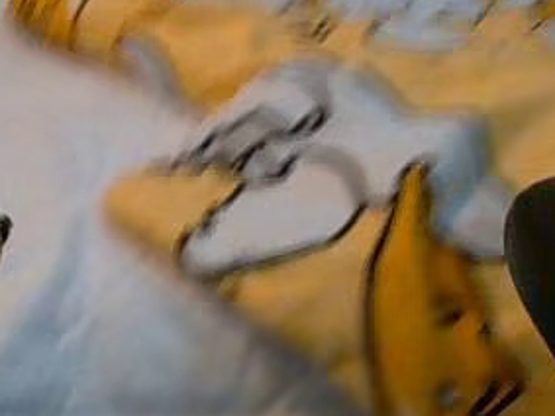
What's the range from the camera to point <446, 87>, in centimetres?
It's about 52.8 centimetres away.
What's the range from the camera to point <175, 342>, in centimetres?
It's about 44.0 centimetres away.
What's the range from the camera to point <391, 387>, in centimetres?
It's about 39.9 centimetres away.
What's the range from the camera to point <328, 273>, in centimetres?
It's about 41.1 centimetres away.
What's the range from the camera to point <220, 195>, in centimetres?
It's about 48.4 centimetres away.
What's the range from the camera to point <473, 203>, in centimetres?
It's about 44.3 centimetres away.
